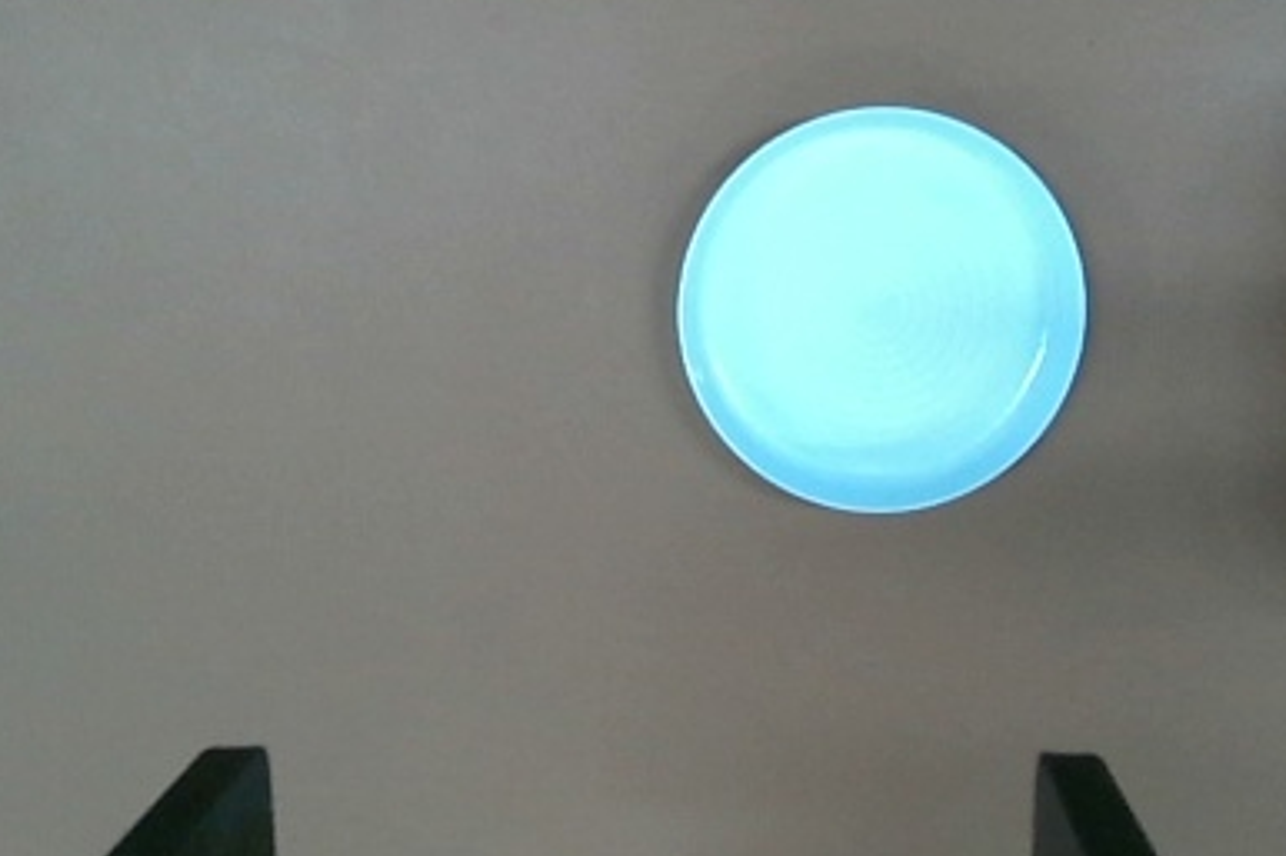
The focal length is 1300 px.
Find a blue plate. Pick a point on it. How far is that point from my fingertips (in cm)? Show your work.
Where the fingertips would meet: pixel (652, 825), depth ≈ 16.4 cm
Blue plate: pixel (881, 288), depth ≈ 60.5 cm
Forward = object depth − fingertip depth = 60.5 − 16.4 = 44.1 cm
Right of the fingertips ≈ 7.9 cm
Down from the fingertips ≈ -8.5 cm
Distance = √(forward² + right² + down²) = √(44.1² + 7.9² + (-8.5)²) = 45.6 cm
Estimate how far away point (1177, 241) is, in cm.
60.7
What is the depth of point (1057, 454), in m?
0.618
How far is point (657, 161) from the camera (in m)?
0.601
